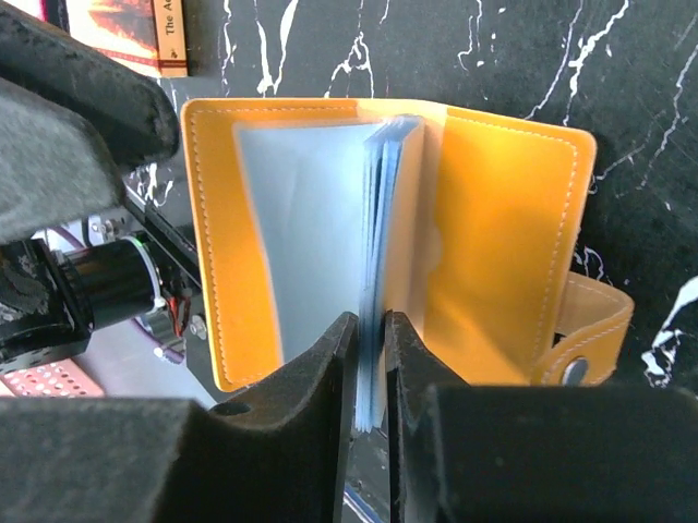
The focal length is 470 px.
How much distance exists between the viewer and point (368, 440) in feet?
0.87

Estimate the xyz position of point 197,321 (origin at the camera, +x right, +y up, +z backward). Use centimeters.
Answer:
(-11.5, -4.7, -37.6)

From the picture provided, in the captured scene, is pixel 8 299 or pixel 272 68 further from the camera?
pixel 8 299

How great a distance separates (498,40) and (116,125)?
11.8 centimetres

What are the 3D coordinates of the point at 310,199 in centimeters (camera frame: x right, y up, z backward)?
(-1.1, 1.9, -14.6)

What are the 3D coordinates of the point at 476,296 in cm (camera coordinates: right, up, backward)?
(4.1, -1.1, -14.8)

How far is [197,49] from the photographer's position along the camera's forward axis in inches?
10.77

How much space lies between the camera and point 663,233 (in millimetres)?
128

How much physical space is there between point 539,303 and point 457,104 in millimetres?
77

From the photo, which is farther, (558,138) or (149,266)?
(149,266)

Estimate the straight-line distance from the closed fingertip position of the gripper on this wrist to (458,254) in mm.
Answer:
36

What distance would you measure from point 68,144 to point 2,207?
1.3 centimetres

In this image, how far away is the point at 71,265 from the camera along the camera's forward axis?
35.1 centimetres

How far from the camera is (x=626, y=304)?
0.13 meters

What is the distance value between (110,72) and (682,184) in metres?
0.14

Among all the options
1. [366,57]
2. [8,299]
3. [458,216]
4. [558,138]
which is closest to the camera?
[558,138]

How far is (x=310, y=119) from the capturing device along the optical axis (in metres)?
0.16

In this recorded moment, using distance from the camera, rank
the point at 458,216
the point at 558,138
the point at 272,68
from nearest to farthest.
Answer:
the point at 558,138
the point at 458,216
the point at 272,68

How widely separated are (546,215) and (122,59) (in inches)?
10.81

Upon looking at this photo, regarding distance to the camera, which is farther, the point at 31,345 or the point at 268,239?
the point at 31,345

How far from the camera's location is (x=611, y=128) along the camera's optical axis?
0.428 ft

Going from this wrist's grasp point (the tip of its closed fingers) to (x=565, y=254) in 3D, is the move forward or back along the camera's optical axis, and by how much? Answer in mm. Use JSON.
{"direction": "back", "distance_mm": 24}

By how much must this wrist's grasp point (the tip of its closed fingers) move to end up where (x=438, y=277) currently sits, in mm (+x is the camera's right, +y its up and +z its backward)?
(24, 14, -9)

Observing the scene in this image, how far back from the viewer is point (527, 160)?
12.8 centimetres

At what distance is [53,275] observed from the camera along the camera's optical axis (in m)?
0.33

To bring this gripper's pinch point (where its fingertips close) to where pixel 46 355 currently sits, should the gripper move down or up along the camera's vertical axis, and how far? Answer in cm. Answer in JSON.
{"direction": "down", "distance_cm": 4.3}

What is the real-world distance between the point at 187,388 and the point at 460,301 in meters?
0.36
